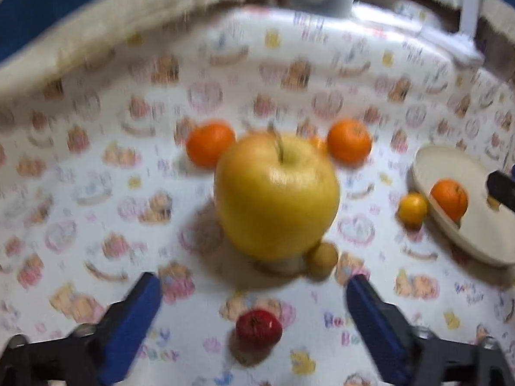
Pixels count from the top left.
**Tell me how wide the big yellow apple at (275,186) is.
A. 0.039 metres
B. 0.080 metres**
B

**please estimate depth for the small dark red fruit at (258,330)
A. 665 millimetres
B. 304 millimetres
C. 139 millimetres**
C

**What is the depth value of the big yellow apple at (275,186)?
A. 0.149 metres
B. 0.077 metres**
A

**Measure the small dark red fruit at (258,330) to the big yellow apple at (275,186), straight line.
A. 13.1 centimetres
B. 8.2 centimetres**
B

